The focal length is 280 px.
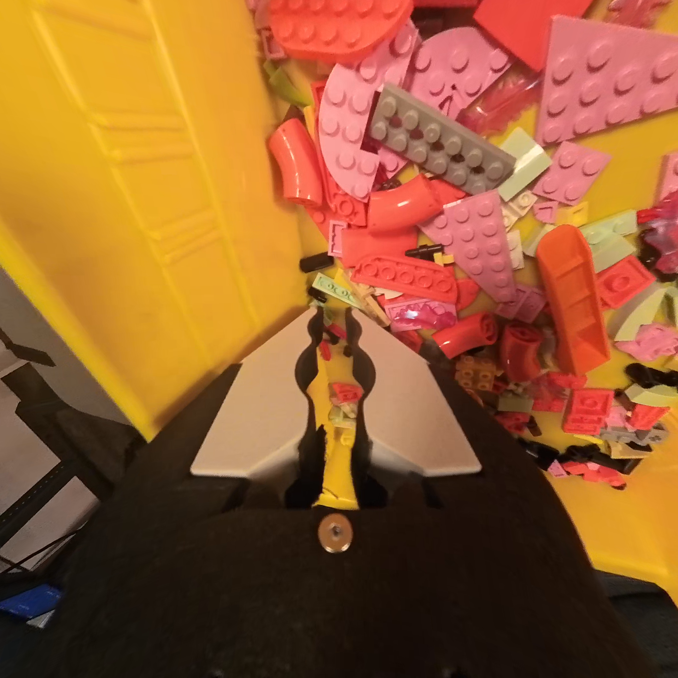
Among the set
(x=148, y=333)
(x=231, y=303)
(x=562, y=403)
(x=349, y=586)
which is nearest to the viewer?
(x=349, y=586)

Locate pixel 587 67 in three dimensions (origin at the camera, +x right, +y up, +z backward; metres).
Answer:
(0.070, 0.076, -0.080)

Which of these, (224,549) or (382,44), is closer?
(224,549)

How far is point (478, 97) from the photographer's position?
93 mm

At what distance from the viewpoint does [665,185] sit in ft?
0.30

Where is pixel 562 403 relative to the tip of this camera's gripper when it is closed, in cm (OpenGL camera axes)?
(12.1, -5.0, -0.2)

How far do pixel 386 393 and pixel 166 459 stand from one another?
0.192ft

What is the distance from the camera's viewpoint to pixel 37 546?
6.861ft

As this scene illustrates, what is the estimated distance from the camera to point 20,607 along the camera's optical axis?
94.9cm

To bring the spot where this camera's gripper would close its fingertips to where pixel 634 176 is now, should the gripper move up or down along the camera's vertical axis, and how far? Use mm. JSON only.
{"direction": "up", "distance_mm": 39}

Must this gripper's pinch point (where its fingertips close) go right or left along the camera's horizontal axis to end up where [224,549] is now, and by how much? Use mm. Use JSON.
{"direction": "left", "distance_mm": 20}

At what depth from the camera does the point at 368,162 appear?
100 millimetres

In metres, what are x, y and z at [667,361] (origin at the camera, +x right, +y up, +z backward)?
(0.147, -0.010, -0.127)

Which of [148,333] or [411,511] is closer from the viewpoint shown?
[411,511]

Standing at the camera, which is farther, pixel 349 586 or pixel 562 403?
pixel 562 403

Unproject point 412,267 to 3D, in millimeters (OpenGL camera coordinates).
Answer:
(32, 31, -123)

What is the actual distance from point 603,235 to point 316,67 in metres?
0.12

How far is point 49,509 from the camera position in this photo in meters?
2.13

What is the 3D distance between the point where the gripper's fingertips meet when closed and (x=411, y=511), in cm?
11.0

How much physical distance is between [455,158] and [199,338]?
106mm

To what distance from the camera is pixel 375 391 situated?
0.279ft

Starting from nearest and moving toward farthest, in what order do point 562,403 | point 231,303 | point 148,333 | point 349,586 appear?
1. point 349,586
2. point 148,333
3. point 231,303
4. point 562,403

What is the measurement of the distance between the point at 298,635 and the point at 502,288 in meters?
0.13

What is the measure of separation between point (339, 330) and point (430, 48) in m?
0.12

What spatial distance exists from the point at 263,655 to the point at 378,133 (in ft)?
0.43

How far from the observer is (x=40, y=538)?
209.9cm

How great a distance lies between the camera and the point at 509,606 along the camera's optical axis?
4.2cm
